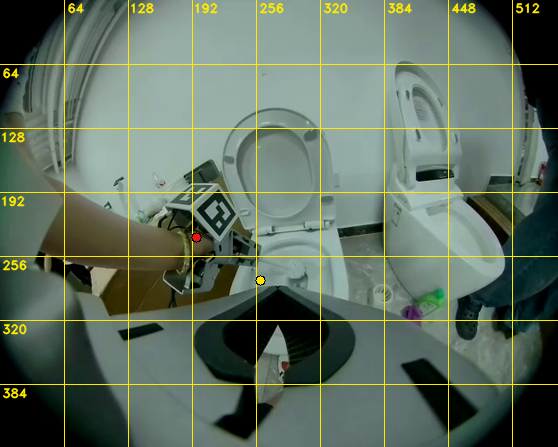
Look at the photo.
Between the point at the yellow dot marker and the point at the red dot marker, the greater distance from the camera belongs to the point at the yellow dot marker.
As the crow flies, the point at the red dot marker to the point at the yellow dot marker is 36.9 cm.
